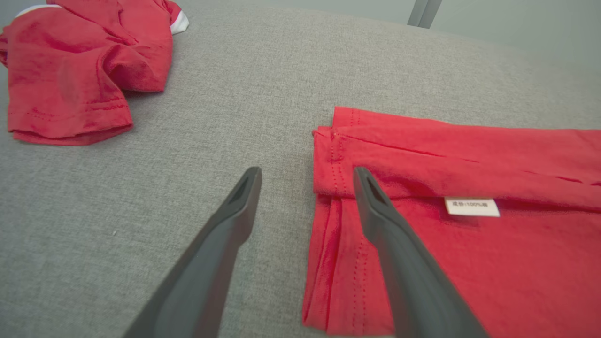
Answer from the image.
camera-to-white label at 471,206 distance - 12.4 centimetres
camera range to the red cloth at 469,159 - 13.4 centimetres
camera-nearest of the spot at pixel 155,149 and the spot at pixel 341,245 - the spot at pixel 341,245
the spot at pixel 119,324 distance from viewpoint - 10.4 centimetres
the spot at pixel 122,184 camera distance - 13.8 centimetres
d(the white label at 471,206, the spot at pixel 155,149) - 19.7 centimetres
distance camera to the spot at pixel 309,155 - 15.8 centimetres
